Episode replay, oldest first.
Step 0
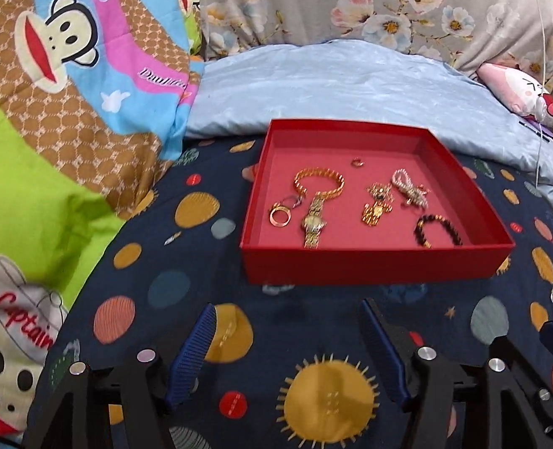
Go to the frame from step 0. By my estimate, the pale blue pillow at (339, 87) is 0.50 metres from the camera.
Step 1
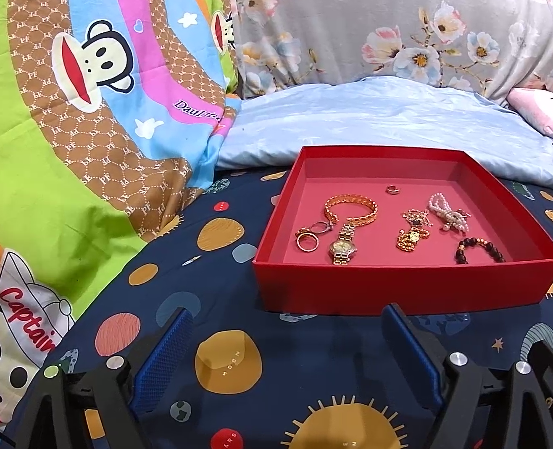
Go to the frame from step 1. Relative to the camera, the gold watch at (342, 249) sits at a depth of 0.22 metres.
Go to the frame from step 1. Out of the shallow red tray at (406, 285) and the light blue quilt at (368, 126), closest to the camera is the shallow red tray.
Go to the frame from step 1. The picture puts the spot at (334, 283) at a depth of 0.15 metres.
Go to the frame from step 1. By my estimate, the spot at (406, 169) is 0.32 metres from the camera.
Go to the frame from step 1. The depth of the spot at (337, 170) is 0.35 metres.
